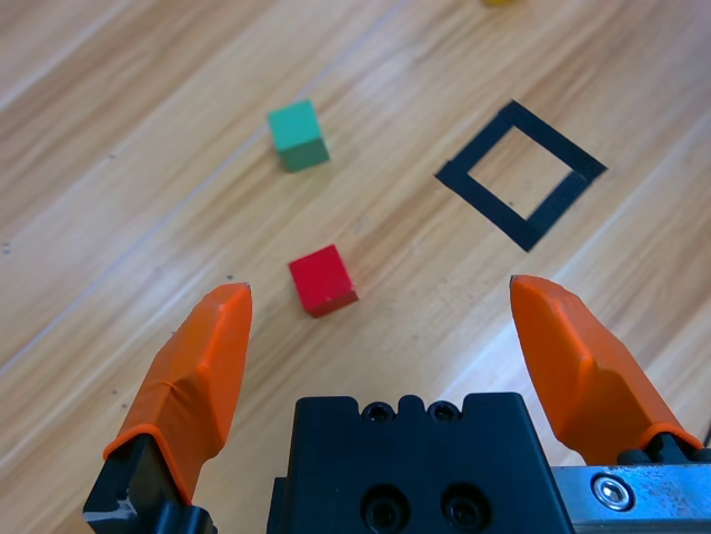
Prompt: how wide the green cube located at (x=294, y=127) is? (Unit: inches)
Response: 1.6 inches wide.

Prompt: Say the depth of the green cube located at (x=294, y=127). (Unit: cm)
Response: Depth: 36.8 centimetres.

